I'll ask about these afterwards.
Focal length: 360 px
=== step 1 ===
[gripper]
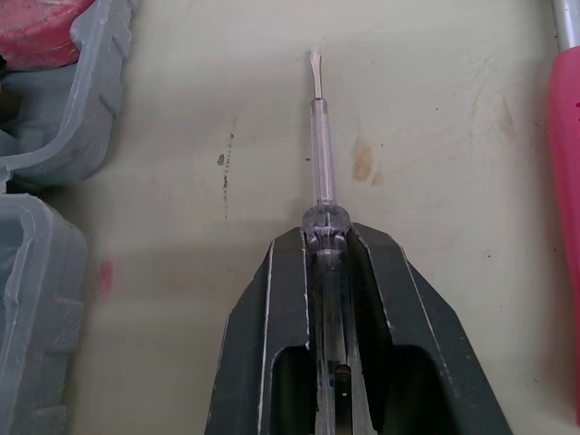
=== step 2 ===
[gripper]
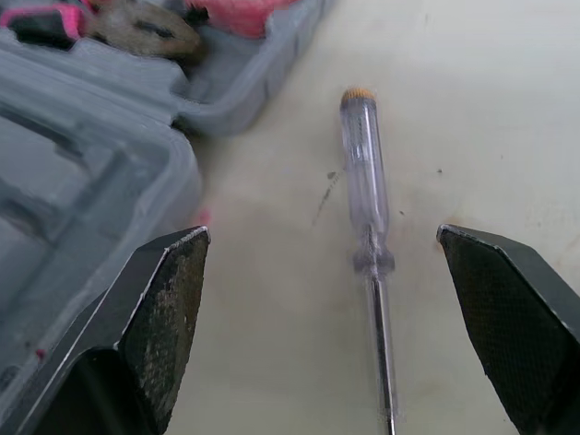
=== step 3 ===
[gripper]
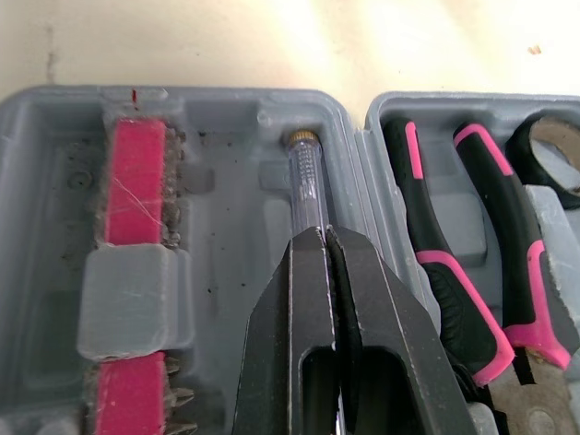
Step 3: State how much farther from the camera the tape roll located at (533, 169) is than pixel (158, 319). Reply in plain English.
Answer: 0.050 metres.
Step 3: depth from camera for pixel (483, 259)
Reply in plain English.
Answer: It's roughly 0.130 metres from the lens.
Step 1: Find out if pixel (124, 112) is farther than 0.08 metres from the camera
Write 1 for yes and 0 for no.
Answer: 1
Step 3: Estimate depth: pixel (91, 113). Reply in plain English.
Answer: Roughly 0.122 metres from the viewpoint.
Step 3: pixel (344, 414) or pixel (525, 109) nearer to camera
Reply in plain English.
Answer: It looks like pixel (344, 414) is nearer.
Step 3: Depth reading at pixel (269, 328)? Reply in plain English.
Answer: 0.061 metres from the camera.
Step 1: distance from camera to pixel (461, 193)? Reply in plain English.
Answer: Maybe 0.100 metres.
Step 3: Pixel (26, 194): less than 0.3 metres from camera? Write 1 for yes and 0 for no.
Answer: 1
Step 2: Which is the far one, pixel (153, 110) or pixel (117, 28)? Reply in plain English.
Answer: Pixel (117, 28), by depth.
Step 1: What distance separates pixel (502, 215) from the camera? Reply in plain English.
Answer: It's about 0.096 metres away.
